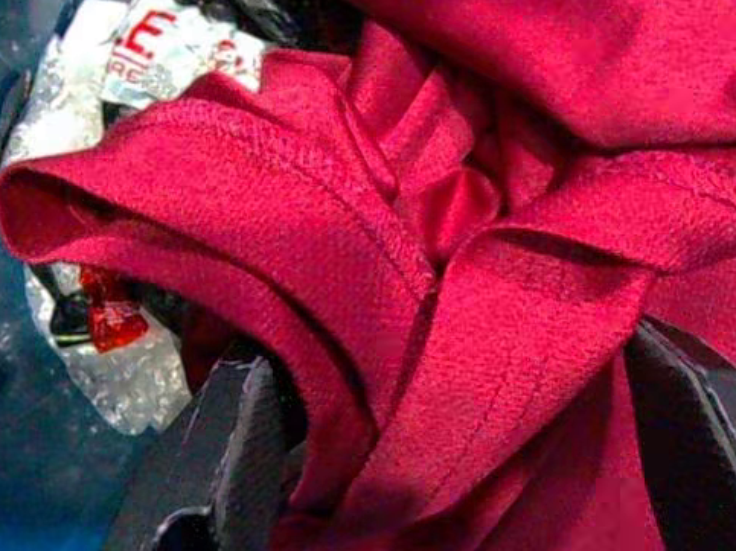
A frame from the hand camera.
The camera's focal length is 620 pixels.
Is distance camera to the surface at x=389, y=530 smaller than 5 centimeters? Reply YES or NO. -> NO
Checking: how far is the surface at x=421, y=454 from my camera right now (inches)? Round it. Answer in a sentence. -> Along the camera's viewing axis, the surface at x=421, y=454 is 4 inches out.
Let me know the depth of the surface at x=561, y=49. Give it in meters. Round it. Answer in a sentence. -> Measured from the camera, the surface at x=561, y=49 is 0.11 meters away.
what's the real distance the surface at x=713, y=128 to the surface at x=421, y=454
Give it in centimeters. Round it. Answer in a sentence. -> Taking depth into account, the surface at x=713, y=128 and the surface at x=421, y=454 are 7 centimeters apart.
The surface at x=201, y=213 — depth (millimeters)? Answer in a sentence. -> The camera sees the surface at x=201, y=213 at a depth of 86 millimeters.
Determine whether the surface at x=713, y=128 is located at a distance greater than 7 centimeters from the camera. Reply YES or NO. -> YES
